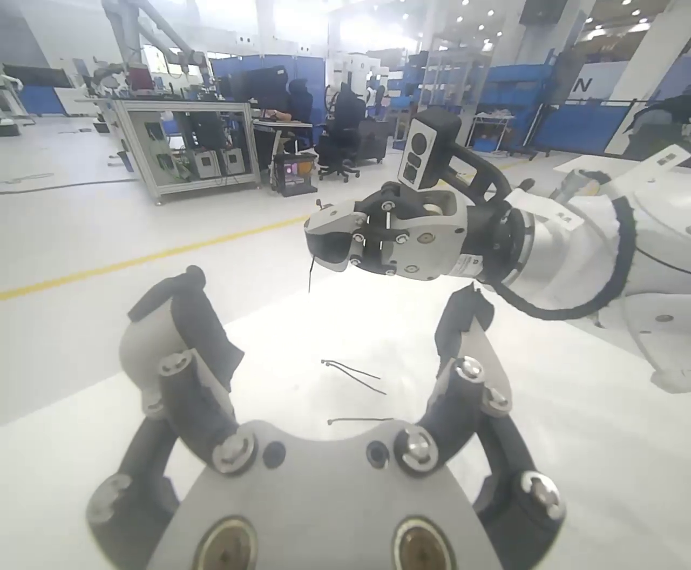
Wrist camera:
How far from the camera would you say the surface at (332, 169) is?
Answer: 366.9 centimeters
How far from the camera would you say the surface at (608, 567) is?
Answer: 21.7 centimeters
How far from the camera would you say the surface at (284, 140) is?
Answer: 294.3 centimeters
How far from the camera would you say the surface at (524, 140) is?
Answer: 446.8 centimeters
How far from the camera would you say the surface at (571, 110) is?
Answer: 404.1 centimeters
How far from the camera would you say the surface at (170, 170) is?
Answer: 257.4 centimeters
